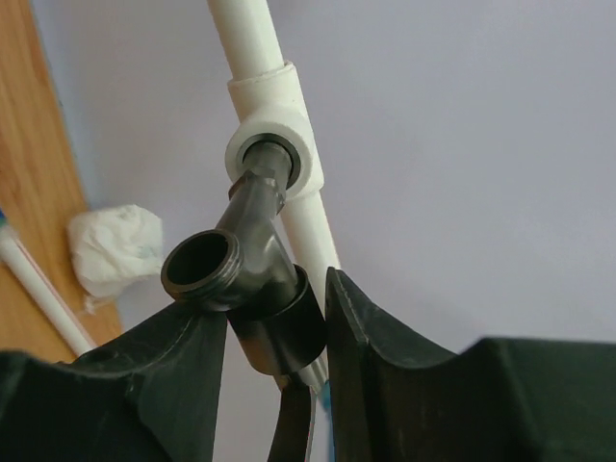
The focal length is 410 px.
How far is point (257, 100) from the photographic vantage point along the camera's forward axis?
0.182 m

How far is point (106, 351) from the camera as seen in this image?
7.3cm

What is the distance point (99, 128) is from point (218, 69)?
21.9 centimetres

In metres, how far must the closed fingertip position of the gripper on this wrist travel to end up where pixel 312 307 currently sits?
0.027

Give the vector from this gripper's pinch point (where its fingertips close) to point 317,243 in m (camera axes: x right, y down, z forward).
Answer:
(0.023, -0.010, 0.072)

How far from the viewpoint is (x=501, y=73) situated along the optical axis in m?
0.600

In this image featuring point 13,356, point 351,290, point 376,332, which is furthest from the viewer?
point 351,290

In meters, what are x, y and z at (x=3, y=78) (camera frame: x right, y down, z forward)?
(-0.407, -0.204, 0.514)

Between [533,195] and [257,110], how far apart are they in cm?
55.9

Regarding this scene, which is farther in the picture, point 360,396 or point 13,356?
point 360,396

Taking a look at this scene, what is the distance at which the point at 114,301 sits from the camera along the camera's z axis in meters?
0.649

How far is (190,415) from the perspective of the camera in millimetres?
82

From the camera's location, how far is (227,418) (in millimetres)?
694

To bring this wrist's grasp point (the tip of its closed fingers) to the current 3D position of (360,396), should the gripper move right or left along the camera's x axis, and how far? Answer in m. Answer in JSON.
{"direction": "right", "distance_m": 0.027}

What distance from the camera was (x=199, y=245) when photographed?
0.110 meters

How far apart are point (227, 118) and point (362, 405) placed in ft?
2.001

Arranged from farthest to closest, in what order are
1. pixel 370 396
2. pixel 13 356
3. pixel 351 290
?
1. pixel 351 290
2. pixel 370 396
3. pixel 13 356

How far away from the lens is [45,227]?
0.531 metres

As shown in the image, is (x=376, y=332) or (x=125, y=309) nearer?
(x=376, y=332)

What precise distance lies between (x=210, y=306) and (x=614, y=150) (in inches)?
26.86

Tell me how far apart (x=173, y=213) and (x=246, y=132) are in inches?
20.40

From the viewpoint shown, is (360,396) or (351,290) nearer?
(360,396)

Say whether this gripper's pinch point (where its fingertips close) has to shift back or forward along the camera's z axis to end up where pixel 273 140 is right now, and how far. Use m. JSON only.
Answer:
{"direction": "forward", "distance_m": 0.027}

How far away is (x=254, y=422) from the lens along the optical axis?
69.2 centimetres

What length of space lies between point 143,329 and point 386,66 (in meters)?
0.603

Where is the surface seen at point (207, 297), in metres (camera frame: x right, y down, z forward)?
(-0.025, 0.017, 0.101)

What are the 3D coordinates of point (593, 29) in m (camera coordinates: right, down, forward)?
(0.384, -0.273, 0.583)
